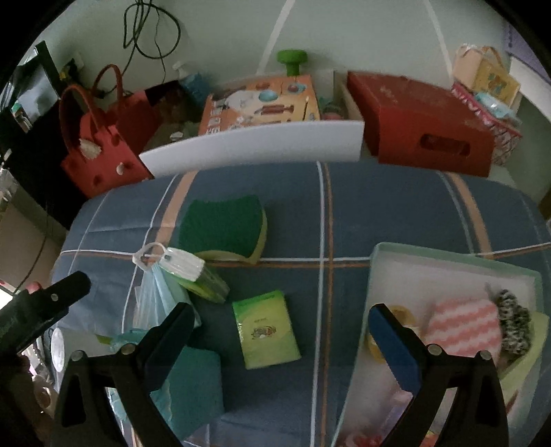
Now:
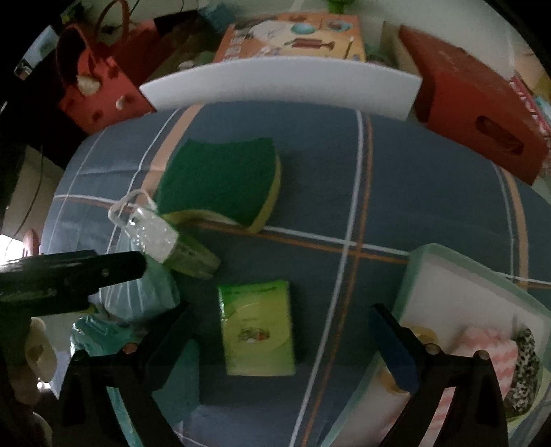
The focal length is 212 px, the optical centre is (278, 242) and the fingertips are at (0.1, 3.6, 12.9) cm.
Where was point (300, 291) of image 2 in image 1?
[293, 299]
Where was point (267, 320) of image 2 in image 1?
[272, 319]
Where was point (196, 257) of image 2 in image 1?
[215, 281]
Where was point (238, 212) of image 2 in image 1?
[239, 249]
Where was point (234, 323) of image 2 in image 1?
[247, 325]
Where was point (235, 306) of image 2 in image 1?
[246, 313]
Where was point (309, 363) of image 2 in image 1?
[311, 354]
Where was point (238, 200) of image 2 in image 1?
[238, 241]
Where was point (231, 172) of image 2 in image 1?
[231, 222]
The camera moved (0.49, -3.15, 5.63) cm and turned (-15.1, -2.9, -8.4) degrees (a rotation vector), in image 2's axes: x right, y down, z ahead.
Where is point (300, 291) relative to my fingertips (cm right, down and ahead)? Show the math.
Same point in image 1: (293, 299)
Lens distortion: small
With the camera's turn undone = (293, 299) rotated by (15.1, 2.9, 8.4) degrees = (299, 244)
Parallax in y = 244 - 291 = -47 px
Pixels from centre = 244 - 242 = 2 px
Depth = (focal length · move down - pixels from centre · move ahead) / parallax = (212 · (-3.15) - 2 · 5.63) / (-47) = (-667.8 - 11.26) / (-47) = -679.06 / (-47) = 14.4 cm
Right of the camera = (x - centre x) · depth / focal length = (300 - 278) · 14.4 / 212 = 1.5 cm
Down from the camera = (y - centre y) · depth / focal length = (291 - 242) · 14.4 / 212 = 3.3 cm
From the fingertips = (right, down, depth) - fingertips = (1.5, 3.3, 14.4) - (0.1, 3.6, 12.9) = (1.4, -0.3, 1.5) cm
Between the fingers? maybe
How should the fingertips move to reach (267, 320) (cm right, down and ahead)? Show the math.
Same point in image 1: (272, 319)
Lens distortion: small
With the camera's turn undone = (272, 319) rotated by (15.1, 2.9, 8.4) degrees = (276, 259)
Parallax in y = 259 - 320 = -61 px
Pixels from centre = 259 - 242 = 17 px
Depth = (focal length · move down - pixels from centre · move ahead) / parallax = (212 · (-3.15) - 17 · 5.63) / (-61) = (-667.8 - 95.71) / (-61) = -763.51 / (-61) = 12.5 cm
Right of the camera ≈ -0.7 cm
Down from the camera ≈ 4.9 cm
From the fingertips = (right, down, depth) - fingertips = (-0.7, 4.9, 12.5) - (0.1, 3.6, 12.9) = (-0.8, 1.3, -0.4) cm
Between the fingers? maybe
